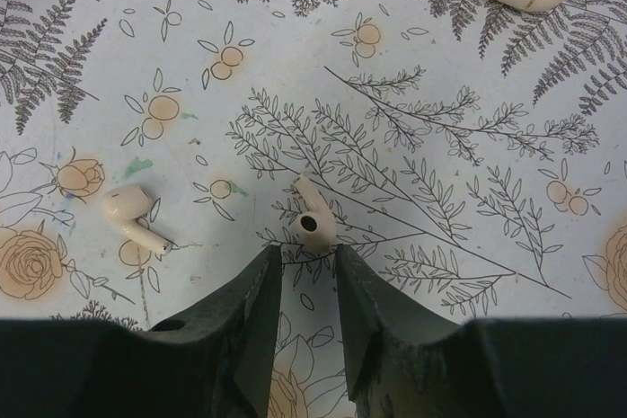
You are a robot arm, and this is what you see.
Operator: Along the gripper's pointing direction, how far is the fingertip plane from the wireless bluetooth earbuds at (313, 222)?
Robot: 0.5 in.
